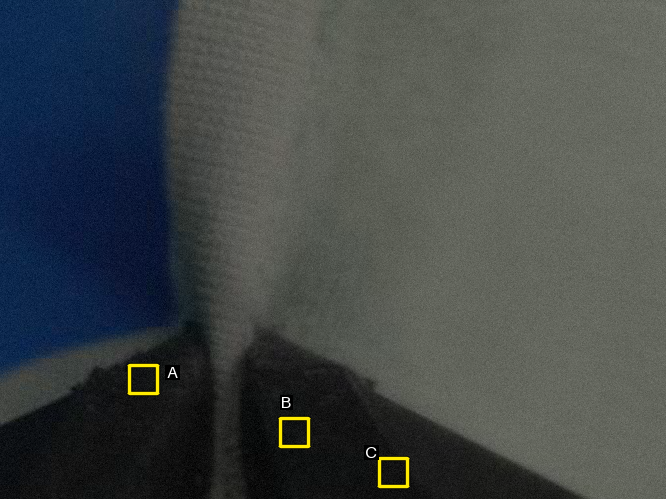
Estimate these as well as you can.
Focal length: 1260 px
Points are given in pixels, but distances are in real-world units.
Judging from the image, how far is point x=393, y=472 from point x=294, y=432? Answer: 1.4 centimeters.
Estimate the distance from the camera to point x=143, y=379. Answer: 13.3 centimeters.
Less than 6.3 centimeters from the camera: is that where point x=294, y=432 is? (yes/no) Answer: No.
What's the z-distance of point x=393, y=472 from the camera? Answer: 10.5 centimeters.
